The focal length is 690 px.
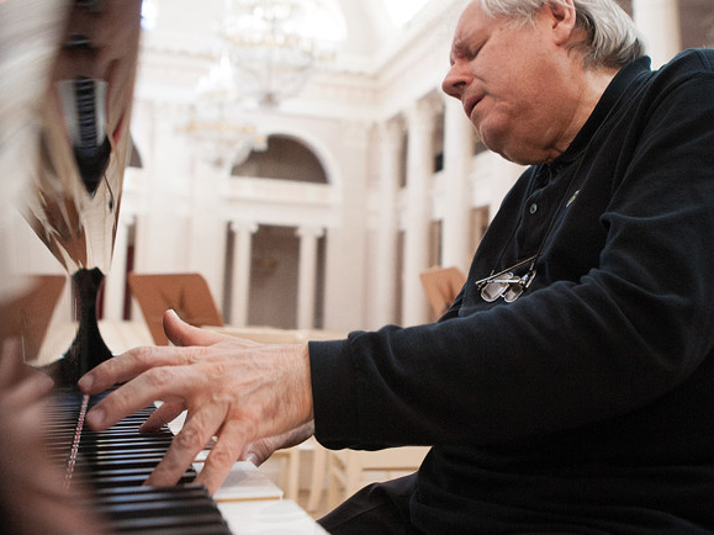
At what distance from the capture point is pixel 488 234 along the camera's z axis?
1.36m

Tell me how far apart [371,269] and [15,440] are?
16.5 meters

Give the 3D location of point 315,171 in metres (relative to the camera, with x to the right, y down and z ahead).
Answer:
(-1.14, -2.60, 18.88)

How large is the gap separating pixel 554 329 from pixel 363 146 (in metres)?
16.3

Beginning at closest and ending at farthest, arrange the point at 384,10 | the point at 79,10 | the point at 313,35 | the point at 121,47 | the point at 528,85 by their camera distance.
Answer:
the point at 79,10 < the point at 121,47 < the point at 528,85 < the point at 313,35 < the point at 384,10

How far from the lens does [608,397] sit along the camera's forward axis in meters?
0.68

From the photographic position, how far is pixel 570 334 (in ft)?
2.22

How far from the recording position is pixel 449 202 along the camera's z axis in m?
13.2

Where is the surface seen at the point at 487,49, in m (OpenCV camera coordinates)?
(0.24, -0.40, 1.27)

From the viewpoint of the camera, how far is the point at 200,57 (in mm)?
15500

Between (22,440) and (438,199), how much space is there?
14517 millimetres

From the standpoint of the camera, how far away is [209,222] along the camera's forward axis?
15562 mm

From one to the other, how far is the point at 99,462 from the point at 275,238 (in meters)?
20.0

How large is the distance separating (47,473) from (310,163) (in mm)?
18687

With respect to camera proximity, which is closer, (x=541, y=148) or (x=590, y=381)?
(x=590, y=381)

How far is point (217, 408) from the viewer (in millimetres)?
639

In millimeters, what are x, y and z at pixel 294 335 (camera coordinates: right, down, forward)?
(-503, 548, 5549)

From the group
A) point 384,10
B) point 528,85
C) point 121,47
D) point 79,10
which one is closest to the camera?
point 79,10

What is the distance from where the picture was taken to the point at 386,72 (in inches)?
620

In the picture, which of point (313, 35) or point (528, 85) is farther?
point (313, 35)

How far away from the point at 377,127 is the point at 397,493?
15.9 meters

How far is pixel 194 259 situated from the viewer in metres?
15.4

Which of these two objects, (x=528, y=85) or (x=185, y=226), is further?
(x=185, y=226)
